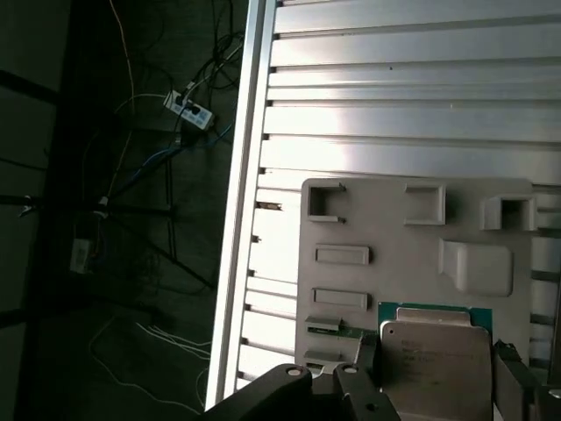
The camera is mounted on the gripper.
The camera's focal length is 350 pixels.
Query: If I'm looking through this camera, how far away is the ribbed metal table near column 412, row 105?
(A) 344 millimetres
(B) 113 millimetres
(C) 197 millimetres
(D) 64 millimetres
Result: A
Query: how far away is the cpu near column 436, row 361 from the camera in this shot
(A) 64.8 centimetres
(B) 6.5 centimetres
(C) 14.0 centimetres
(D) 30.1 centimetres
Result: C
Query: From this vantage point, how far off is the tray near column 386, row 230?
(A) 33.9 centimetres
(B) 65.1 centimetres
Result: A
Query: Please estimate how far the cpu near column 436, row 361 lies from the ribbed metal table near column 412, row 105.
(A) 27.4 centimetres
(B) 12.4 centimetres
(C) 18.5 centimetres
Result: A
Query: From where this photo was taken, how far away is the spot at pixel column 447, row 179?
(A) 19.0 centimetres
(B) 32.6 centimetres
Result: B
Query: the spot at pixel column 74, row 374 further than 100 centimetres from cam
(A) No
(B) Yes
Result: B
